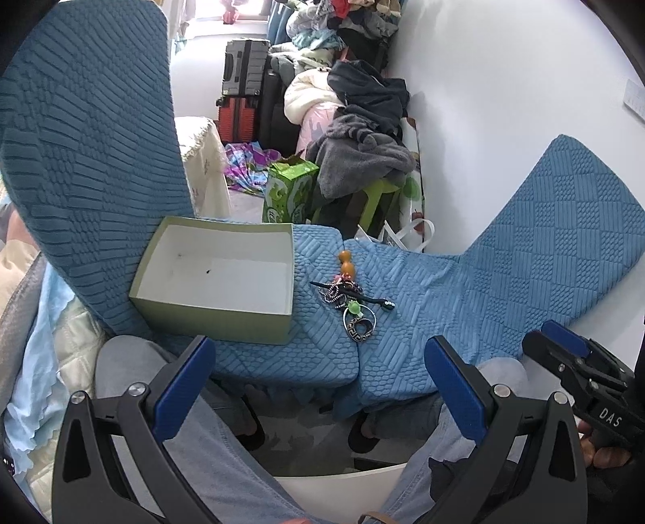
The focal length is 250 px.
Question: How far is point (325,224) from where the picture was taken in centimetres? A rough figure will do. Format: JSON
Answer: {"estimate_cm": 109}

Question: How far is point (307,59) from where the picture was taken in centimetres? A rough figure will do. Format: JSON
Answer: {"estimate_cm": 103}

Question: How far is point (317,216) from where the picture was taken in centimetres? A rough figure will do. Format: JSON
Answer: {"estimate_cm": 105}

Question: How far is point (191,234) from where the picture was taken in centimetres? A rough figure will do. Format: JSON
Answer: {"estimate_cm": 42}

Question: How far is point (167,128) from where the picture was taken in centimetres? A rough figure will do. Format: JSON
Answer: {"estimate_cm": 32}

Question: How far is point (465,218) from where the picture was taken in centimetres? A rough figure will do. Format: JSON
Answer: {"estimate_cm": 72}

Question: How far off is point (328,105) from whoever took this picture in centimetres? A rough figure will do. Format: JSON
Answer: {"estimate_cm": 93}

